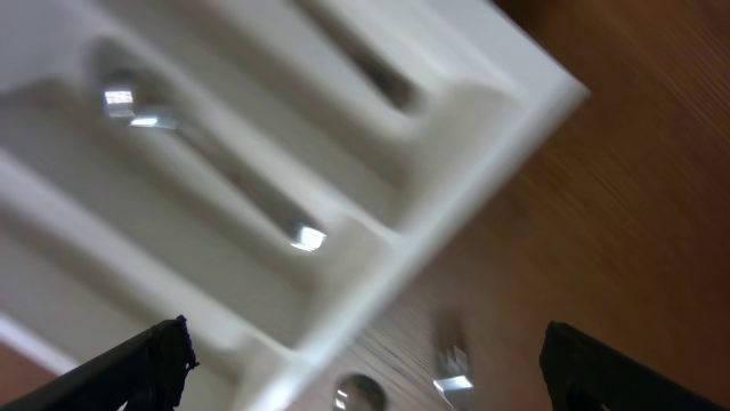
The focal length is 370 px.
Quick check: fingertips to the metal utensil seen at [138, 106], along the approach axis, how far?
Around 6.9 in forward.
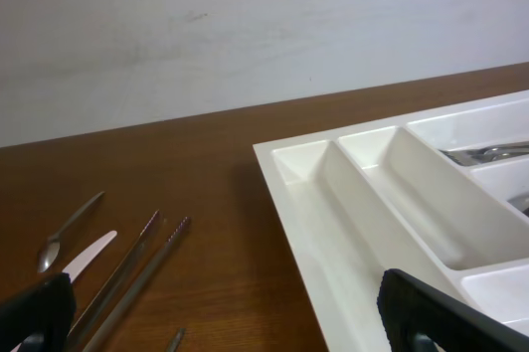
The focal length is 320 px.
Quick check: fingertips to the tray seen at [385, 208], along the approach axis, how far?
Around 6.7 in forward.
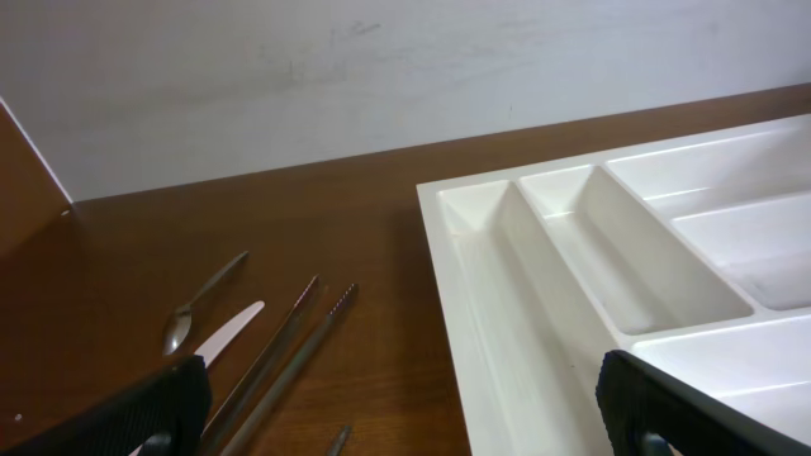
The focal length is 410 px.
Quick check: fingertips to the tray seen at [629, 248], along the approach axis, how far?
Around 9.4 in forward.
